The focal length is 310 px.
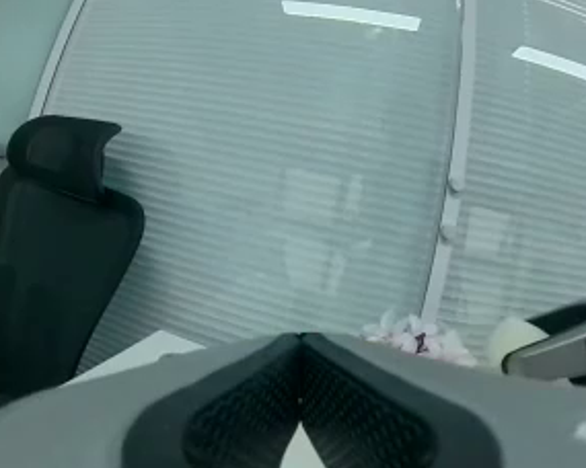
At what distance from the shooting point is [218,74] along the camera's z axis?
2.154ft

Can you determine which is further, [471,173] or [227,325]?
[227,325]

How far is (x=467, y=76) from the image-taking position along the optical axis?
0.562 m

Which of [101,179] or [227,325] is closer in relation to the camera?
[101,179]

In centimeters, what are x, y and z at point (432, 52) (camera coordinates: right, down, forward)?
(31.7, -40.3, 58.6)

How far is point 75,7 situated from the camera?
0.691 metres

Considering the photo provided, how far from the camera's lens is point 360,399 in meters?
0.083

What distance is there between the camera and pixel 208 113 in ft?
2.179

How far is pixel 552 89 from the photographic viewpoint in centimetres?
54.6

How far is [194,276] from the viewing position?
2.245ft

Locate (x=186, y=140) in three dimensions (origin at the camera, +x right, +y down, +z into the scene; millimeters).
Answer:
(-249, -212, 675)

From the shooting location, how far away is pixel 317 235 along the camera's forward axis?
0.643 meters

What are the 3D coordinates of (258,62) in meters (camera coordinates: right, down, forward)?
(-0.083, -0.393, 0.643)

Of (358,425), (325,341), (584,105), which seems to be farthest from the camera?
(584,105)

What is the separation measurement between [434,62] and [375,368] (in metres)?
0.714

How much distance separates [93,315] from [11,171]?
47.1cm

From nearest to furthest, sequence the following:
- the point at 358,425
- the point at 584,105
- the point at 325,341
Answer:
the point at 358,425 < the point at 325,341 < the point at 584,105

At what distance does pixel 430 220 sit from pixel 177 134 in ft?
1.955

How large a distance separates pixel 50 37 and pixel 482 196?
4.249 feet

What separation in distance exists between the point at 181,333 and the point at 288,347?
26.19 inches

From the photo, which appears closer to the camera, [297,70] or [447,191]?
[447,191]

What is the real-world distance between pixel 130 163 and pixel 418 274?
706mm

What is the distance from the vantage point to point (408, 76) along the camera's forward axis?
23.55 inches
